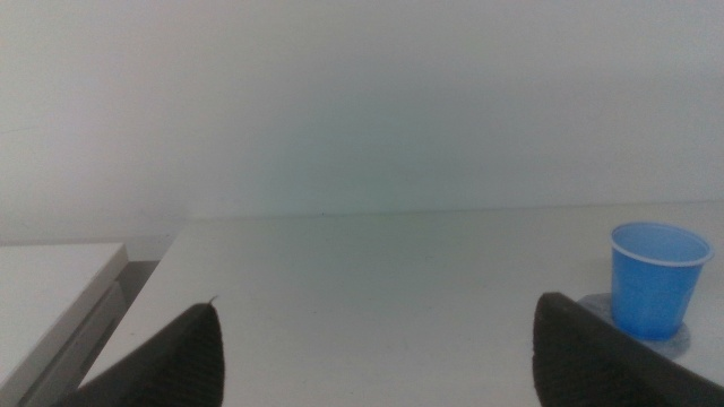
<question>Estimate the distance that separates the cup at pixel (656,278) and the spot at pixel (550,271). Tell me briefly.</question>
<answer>Around 0.13 metres, point to point.</answer>
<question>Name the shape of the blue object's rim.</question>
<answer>Round</answer>
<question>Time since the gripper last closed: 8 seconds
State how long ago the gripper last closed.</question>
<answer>The gripper last closed 8 seconds ago.</answer>
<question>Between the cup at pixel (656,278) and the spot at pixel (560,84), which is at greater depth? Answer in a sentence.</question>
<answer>That's the spot at pixel (560,84).</answer>
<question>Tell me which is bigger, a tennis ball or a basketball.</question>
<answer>A basketball</answer>
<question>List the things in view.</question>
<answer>Blue cup, grey disc, pale tabletop, light wall, white box-like object, dark gripper fingers</answer>
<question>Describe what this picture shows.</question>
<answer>A blue cup sits on a grey disc on a pale surface in front of a plain light wall, with two dark gripper fingers at the bottom edge and a white box-like object at the left.</answer>
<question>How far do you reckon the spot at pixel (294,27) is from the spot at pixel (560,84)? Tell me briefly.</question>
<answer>Just about 0.32 metres.</answer>
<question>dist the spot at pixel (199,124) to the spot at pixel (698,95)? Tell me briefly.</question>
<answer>About 0.60 metres, straight-line.</answer>
